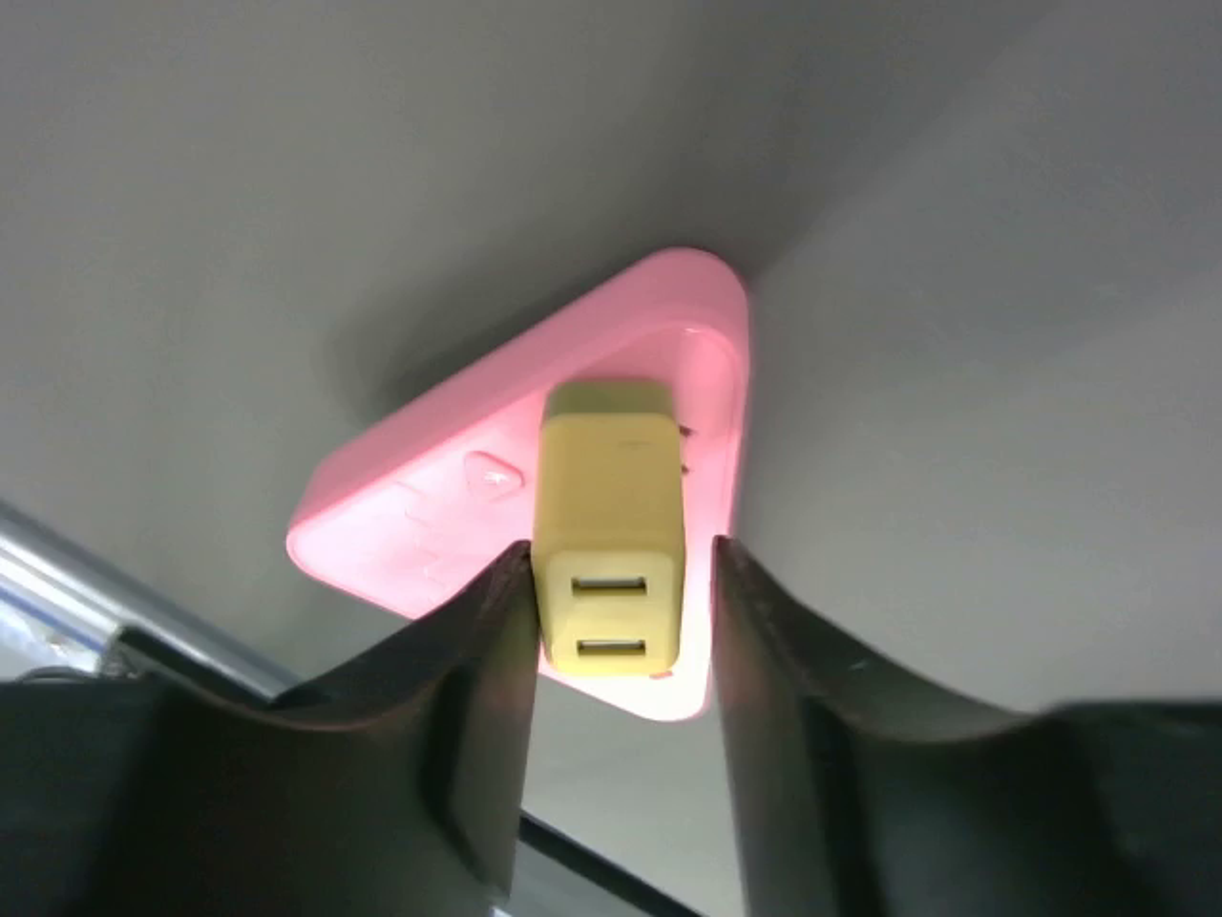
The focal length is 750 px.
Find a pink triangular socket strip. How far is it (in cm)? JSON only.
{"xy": [409, 507], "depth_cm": 17.3}
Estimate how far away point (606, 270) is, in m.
0.176
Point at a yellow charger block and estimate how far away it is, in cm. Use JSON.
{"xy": [608, 554], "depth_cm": 12.3}
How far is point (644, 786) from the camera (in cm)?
35.6
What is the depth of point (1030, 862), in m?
0.034
